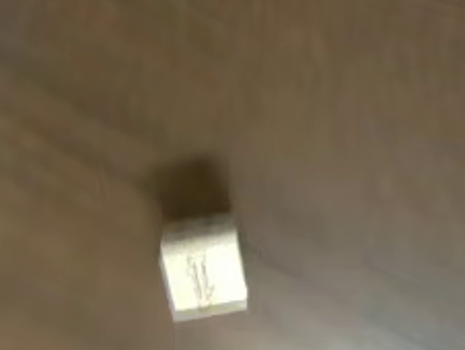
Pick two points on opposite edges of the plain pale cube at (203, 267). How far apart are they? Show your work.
Real span ≈ 3.1 cm
Opposite edges: (163, 275), (242, 261)
Span in the image = √((242 - 163)² + (275 - 261)²) = 80 px
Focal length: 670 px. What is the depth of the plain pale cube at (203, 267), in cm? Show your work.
Depth = focal length × real span / span in the image = 670 × 3.1 / 80 = 26.0 cm
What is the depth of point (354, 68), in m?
0.272
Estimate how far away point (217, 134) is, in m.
0.278
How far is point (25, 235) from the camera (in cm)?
28.9
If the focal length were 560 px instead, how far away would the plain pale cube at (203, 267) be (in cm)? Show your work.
Depth = focal length × real span / span in the image = 560 × 3.1 / 80 = 21.7 cm
